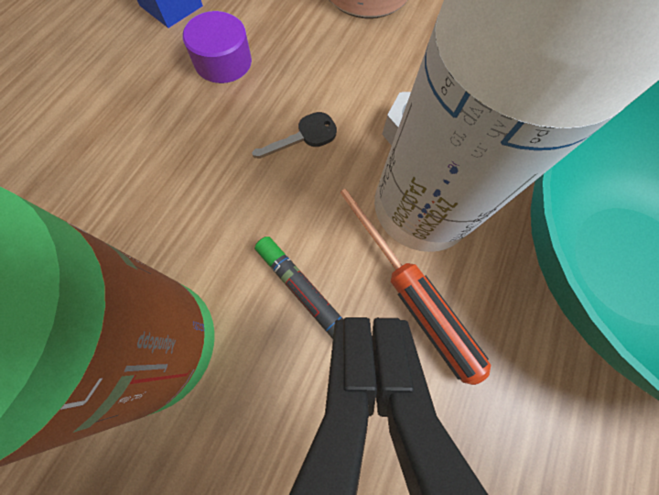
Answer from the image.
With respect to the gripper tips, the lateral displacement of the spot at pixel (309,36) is 3 cm to the left.
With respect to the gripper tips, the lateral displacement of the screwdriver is 3 cm to the right.
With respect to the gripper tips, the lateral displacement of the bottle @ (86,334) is 6 cm to the left.
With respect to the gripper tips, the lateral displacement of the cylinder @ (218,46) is 8 cm to the left.
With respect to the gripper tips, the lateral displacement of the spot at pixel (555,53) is 3 cm to the right.
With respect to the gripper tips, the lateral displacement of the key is 3 cm to the left.
